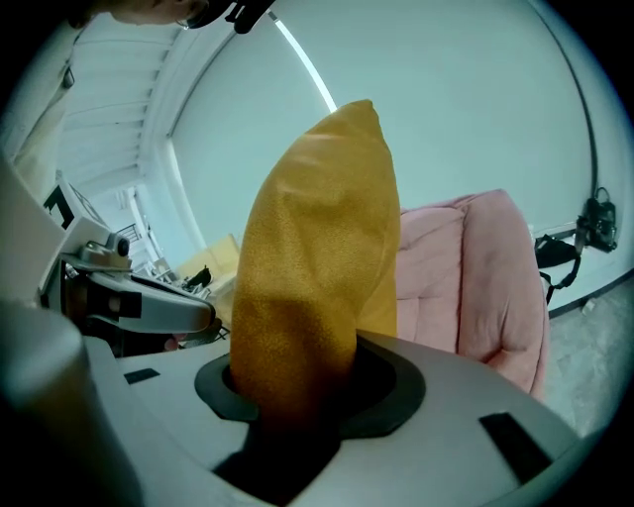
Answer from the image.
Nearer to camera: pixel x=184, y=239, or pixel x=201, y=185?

For pixel x=184, y=239 versus pixel x=201, y=185, closer to the camera is pixel x=201, y=185.

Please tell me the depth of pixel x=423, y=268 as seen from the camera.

Seen from the camera, pixel x=423, y=268 lies at a depth of 31.9 centimeters.

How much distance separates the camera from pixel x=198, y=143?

Pixel x=198, y=143 sits 92.7 centimeters from the camera.

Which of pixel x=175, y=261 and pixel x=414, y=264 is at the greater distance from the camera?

Of pixel x=175, y=261 and pixel x=414, y=264, the more distant from the viewpoint is pixel x=175, y=261.

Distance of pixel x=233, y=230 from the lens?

The z-distance from the camera to pixel x=233, y=230 is 119.1 centimeters.

